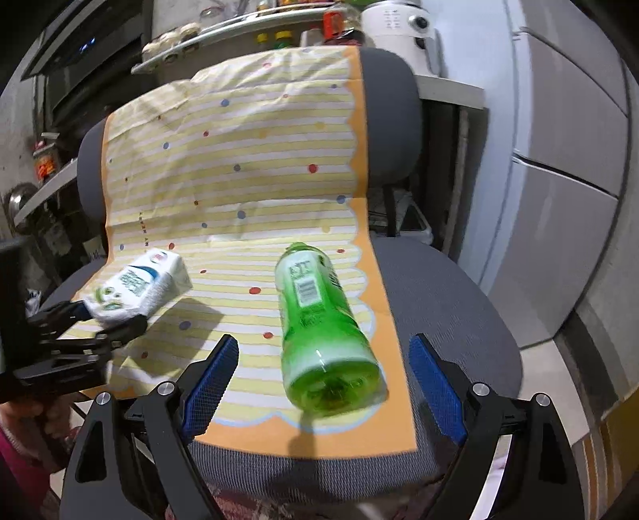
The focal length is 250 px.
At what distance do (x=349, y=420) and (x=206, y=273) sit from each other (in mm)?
284

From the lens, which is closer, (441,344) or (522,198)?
(441,344)

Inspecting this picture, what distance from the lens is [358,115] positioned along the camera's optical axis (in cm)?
33.4

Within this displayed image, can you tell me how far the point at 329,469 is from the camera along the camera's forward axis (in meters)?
0.134

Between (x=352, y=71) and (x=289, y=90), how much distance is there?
11.2cm

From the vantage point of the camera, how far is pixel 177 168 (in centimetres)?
35.7

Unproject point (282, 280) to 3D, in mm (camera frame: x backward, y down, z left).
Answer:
(-236, 7, 39)

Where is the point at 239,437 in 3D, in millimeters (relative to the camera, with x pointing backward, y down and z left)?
(-152, 128, 64)

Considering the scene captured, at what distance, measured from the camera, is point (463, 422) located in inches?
2.26

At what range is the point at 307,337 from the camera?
0.525ft

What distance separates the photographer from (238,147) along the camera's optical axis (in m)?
0.347

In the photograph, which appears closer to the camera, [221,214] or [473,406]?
[473,406]

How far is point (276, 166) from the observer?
14.44 inches

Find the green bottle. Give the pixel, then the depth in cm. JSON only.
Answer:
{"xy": [320, 320], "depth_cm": 17.2}

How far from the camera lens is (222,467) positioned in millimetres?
132

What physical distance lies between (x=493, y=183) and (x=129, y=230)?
0.810m

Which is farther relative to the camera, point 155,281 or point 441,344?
point 441,344

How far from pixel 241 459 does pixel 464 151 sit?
631mm
